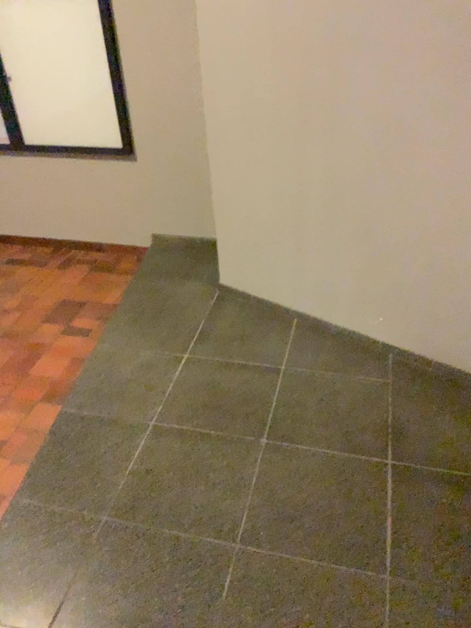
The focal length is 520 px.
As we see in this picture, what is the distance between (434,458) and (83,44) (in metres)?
3.39

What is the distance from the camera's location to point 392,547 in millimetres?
2047

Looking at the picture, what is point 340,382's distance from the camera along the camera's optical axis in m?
2.83

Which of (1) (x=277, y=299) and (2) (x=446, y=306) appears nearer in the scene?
(2) (x=446, y=306)

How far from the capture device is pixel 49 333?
3.59 meters

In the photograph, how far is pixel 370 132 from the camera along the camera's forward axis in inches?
97.1

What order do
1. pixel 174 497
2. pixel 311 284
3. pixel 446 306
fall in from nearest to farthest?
pixel 174 497 → pixel 446 306 → pixel 311 284

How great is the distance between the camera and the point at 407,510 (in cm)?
218

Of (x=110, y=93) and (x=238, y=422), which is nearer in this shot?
(x=238, y=422)

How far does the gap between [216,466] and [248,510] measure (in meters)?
0.28

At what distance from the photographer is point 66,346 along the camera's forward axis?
3465 mm

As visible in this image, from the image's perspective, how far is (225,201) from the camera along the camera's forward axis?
127 inches

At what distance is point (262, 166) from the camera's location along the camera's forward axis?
2945 millimetres

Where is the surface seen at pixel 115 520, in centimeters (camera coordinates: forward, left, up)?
(220, 50, -89)

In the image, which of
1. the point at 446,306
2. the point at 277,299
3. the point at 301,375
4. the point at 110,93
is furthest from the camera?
the point at 110,93

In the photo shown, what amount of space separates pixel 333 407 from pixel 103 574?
132cm

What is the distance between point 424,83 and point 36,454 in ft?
8.04

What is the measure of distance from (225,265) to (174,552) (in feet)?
6.31

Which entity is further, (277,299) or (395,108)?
(277,299)

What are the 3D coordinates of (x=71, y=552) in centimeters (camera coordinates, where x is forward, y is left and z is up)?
(209, 65, -98)

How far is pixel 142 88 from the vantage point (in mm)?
3680

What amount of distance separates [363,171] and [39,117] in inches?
105

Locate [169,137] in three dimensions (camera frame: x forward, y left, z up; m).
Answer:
(3.83, 0.48, 1.24)
